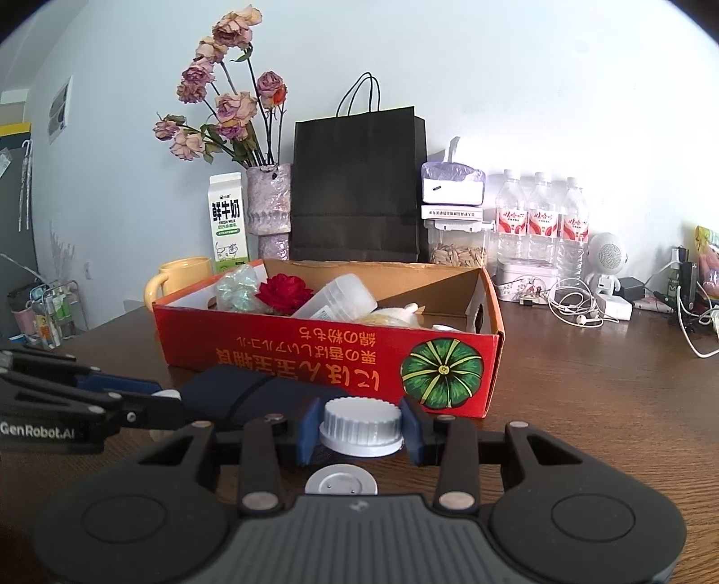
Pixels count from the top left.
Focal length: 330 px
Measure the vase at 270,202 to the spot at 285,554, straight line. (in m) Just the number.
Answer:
0.674
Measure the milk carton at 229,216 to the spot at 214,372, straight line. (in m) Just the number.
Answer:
0.478
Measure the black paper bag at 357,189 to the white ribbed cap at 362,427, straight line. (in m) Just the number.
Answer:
0.533
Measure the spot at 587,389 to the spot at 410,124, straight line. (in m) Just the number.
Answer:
0.474
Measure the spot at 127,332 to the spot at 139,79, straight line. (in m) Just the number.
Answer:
1.073
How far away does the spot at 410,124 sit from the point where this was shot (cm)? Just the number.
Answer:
48.6
